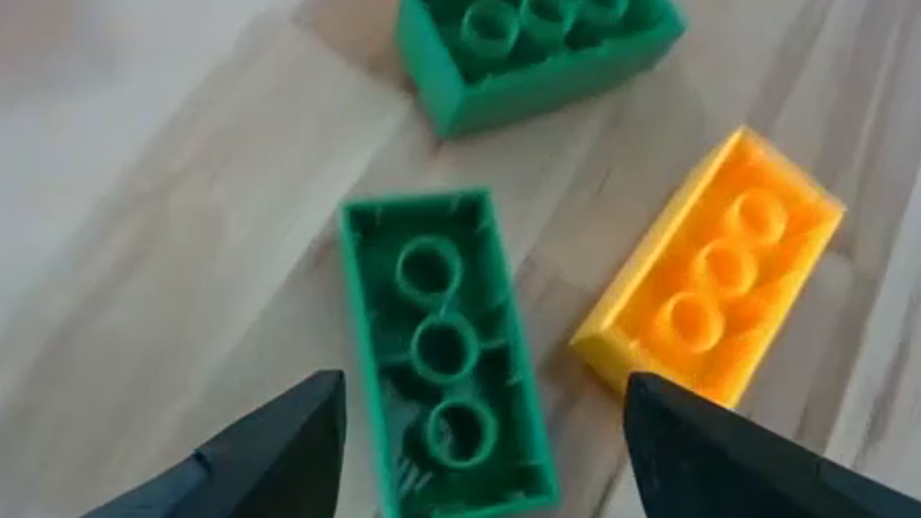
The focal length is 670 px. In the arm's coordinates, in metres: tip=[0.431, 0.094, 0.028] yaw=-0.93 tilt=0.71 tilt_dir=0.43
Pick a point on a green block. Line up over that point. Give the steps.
Green block: pixel (461, 447)
Going straight down, the gripper lands at: (474, 421)
Error right in the image ≈ -0.002 m
Error up in the image ≈ -0.005 m
Image right, in the arm's axes = (cos(yaw), sin(yaw)) = (cos(-0.93), sin(-0.93)) = (0.598, -0.802)
Image up, in the arm's axes = (-sin(yaw), cos(yaw)) = (0.802, 0.598)
Move = error right × image right + error up × image up = -0.002 × (0.598, -0.802) + (-0.005) × (0.802, 0.598) = (-0.005, -0.001) m
Target = tip + move = (0.431, 0.094) + (-0.005, -0.001) = (0.426, 0.093) m
Distance to move = √((-0.005)² + (-0.001)²) = 0.005 m
Lined up to begin with (within 0.02 m)? 0.005 < 0.02, so yes
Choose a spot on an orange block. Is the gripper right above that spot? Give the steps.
Orange block: pixel (684, 322)
Going straight down, the gripper lands at: (474, 421)
Error right in the image ≈ 0.048 m
Error up in the image ≈ 0.023 m
Image right, in the arm's axes = (cos(yaw), sin(yaw)) = (cos(-0.93), sin(-0.93)) = (0.598, -0.802)
Image up, in the arm's axes = (-sin(yaw), cos(yaw)) = (0.802, 0.598)
Move = error right × image right + error up × image up = 0.048 × (0.598, -0.802) + 0.023 × (0.802, 0.598) = (0.047, -0.025) m
Target = tip + move = (0.431, 0.094) + (0.047, -0.025) = (0.478, 0.069) m
Distance to move = √(0.047² + (-0.025)²) = 0.053 m
Lined up (within 0.02 m)? 0.053 ≥ 0.02, so no
